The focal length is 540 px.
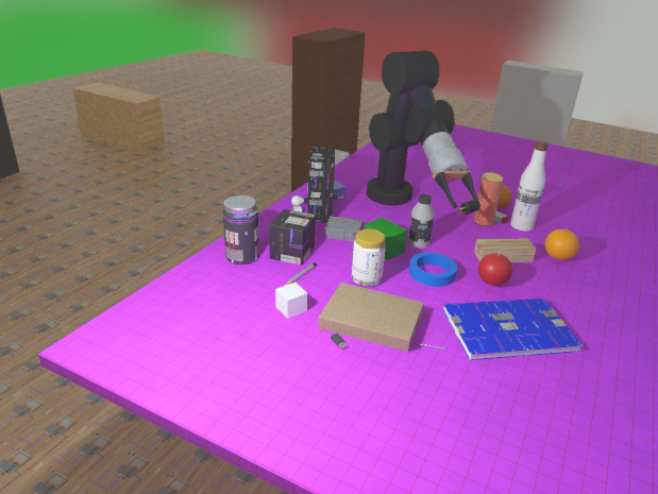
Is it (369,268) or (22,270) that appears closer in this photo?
(369,268)

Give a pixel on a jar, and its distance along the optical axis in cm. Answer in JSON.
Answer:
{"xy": [368, 257], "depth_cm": 109.9}

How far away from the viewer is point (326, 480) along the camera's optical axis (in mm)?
740

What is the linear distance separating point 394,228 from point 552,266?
38.0 cm

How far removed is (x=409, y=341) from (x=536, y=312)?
28.9cm

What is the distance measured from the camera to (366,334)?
38.68 inches

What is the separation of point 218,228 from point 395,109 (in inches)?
67.57

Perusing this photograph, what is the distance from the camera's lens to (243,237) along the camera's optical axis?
3.797ft

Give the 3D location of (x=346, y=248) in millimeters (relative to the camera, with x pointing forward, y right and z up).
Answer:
(1278, 41, -2)

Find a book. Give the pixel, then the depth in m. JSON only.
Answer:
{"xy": [509, 328], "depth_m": 1.014}

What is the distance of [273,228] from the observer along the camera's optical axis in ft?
3.872

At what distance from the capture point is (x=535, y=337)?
39.15 inches

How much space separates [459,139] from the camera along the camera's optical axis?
2.008 m

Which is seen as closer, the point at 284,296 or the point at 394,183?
the point at 284,296

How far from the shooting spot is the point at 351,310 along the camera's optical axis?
102.3 cm

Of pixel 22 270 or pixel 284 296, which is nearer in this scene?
pixel 284 296

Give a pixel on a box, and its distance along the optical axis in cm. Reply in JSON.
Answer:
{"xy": [342, 228], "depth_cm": 130.0}

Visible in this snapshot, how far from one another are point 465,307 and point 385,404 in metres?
0.303

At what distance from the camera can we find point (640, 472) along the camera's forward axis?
76.2 centimetres

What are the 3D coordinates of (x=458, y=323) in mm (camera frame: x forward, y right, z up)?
(1022, 246, -145)
